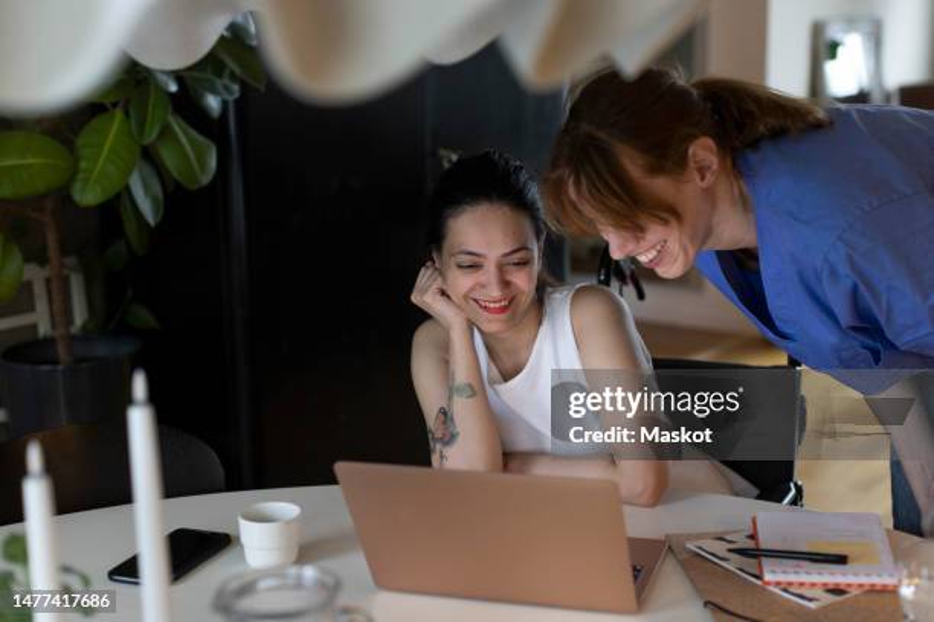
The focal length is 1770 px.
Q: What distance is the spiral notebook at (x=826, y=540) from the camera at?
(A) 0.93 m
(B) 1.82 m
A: B
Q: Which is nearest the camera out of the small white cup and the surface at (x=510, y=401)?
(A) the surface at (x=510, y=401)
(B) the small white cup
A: B
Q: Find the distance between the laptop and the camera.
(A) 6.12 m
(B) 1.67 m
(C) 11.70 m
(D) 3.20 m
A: B
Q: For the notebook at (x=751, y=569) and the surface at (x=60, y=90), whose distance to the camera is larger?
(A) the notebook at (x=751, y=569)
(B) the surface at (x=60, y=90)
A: A
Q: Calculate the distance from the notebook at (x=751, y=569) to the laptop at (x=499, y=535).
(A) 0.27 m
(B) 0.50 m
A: A
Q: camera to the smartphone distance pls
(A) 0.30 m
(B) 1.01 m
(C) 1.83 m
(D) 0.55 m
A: C
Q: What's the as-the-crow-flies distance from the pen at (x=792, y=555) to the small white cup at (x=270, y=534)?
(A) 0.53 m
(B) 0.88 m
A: A
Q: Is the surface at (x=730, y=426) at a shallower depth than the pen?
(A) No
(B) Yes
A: A
